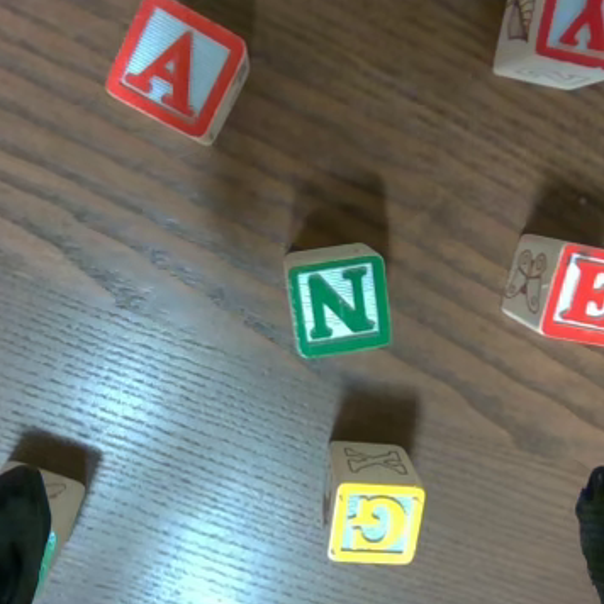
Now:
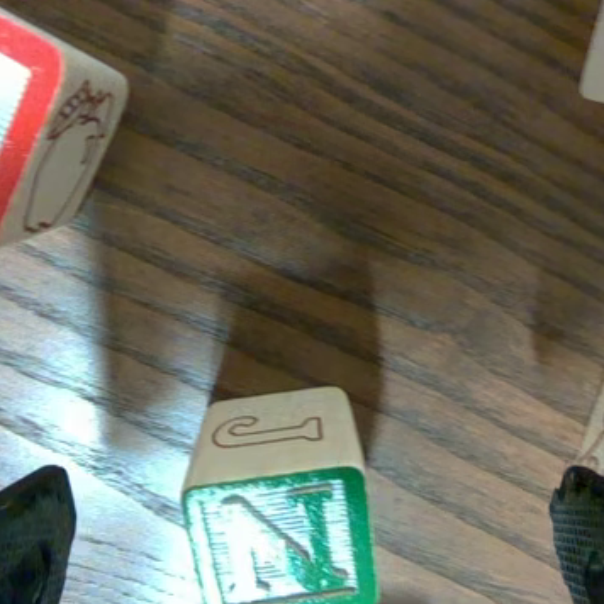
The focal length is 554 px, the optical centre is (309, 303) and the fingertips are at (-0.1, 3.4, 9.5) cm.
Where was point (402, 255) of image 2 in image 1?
[397, 164]
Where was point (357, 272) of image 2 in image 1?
[372, 175]
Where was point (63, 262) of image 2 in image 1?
[205, 167]
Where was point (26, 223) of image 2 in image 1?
[211, 129]
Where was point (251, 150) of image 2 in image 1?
[312, 103]
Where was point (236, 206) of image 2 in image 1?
[304, 135]
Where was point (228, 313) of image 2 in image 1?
[299, 199]
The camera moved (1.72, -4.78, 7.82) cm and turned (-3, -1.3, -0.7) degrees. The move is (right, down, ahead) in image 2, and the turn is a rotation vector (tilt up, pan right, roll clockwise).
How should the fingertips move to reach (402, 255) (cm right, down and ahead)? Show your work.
Match in image 1: (397, 164)
Lens distortion: small
With the camera's turn undone = (397, 164) rotated by (3, 1.3, 0.7) degrees = (413, 133)
Parallax in y = 133 - 255 = -122 px
Pixels from centre = 133 - 303 = -170 px
Depth = (focal length × move down - pixels from centre × move ahead) / parallax = (554 × (-4.78) - (-170) × 7.82) / (-122) = (-2648.12 - (-1329.4)) / (-122) = -1318.72 / (-122) = 10.8 cm
Right of the camera = (x - centre x) × depth / focal length = (402 - 309) × 10.8 / 554 = 1.8 cm
Down from the camera = (y - centre y) × depth / focal length = (255 - 303) × 10.8 / 554 = -0.9 cm
From the fingertips = (right, down, depth) - fingertips = (1.8, -0.9, 10.8) - (-0.1, 3.4, 9.5) = (1.9, -4.3, 1.3) cm
Between the fingers? no
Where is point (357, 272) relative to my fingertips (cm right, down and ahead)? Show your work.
Match in image 1: (372, 175)
Lens distortion: small
With the camera's turn undone = (372, 175) rotated by (3, 1.3, 0.7) degrees = (387, 144)
Parallax in y = 144 - 272 = -128 px
Pixels from centre = 144 - 303 = -159 px
Depth = (focal length × move down - pixels from centre × move ahead) / parallax = (554 × (-4.78) - (-159) × 7.82) / (-128) = (-2648.12 - (-1243.38)) / (-128) = -1404.74 / (-128) = 11.0 cm
Right of the camera = (x - centre x) × depth / focal length = (357 - 309) × 11.0 / 554 = 1.0 cm
Down from the camera = (y - centre y) × depth / focal length = (272 - 303) × 11.0 / 554 = -0.6 cm
From the fingertips = (right, down, depth) - fingertips = (1.0, -0.6, 11.0) - (-0.1, 3.4, 9.5) = (1.1, -4.0, 1.5) cm
Between the fingers? no
